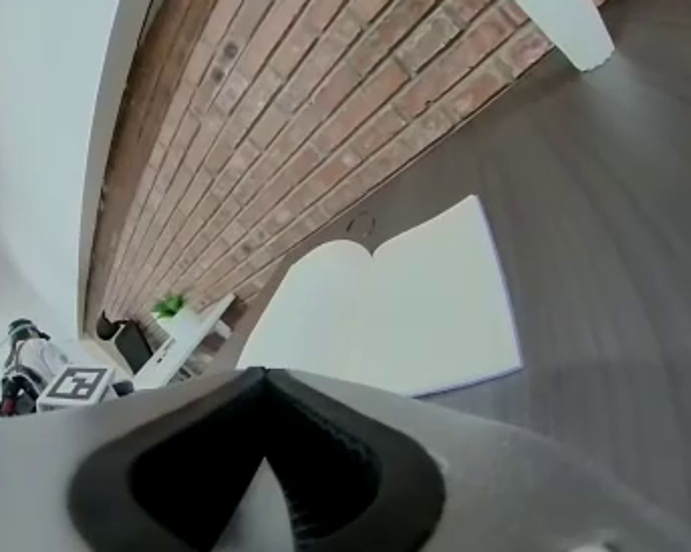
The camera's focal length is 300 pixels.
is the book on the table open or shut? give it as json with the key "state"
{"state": "open"}
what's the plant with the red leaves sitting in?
the leaves are green, and it's in a white pot
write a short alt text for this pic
gripper over a table by a brick wall
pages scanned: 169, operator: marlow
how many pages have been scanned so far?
169 pages
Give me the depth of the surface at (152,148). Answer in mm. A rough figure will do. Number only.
750
